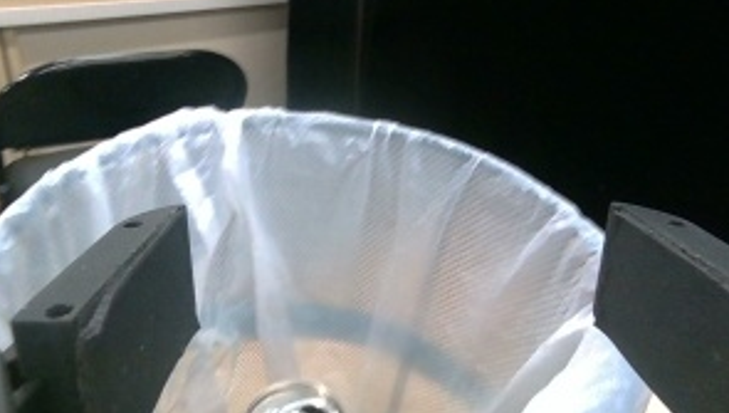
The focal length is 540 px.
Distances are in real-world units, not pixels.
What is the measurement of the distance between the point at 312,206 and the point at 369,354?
12.0 cm

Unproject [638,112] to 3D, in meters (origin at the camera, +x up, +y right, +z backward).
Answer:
(0.202, 0.589, -1.171)

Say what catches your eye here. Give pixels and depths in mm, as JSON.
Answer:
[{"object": "pale blue plastic bag", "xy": [352, 228], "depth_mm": 323}]

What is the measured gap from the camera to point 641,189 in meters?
1.215

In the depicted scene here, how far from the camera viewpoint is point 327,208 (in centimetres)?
31.7

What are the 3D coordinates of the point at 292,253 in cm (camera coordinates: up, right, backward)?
(-2.9, -4.4, -32.9)

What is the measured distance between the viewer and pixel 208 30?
1.569 m

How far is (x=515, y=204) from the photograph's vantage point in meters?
0.267

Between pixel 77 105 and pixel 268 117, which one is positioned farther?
pixel 77 105

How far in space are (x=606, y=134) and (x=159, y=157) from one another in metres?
1.169

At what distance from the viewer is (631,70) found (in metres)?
1.156

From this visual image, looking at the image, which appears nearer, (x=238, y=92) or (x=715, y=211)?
(x=238, y=92)

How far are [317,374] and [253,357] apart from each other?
51 millimetres

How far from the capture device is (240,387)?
0.357 m

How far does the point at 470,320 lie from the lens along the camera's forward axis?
30.7cm

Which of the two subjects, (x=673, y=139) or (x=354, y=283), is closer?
(x=354, y=283)

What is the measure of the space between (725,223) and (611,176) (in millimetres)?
238

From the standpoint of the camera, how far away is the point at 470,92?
4.609ft
